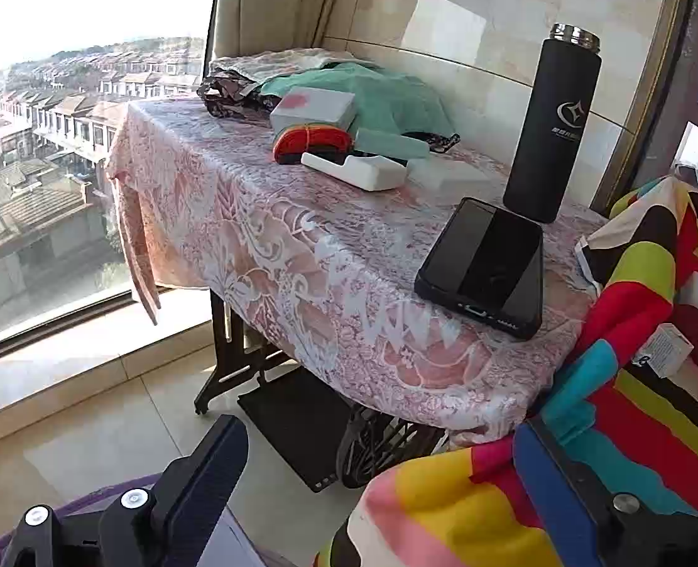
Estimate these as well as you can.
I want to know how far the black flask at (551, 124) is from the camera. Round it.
Close to 31cm.
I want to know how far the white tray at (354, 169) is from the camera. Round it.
Close to 32cm.
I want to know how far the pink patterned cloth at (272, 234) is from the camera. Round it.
Close to 29cm.
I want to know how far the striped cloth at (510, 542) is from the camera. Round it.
Close to 16cm.
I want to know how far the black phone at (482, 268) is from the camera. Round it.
Close to 24cm.
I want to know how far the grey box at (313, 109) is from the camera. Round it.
Close to 42cm.
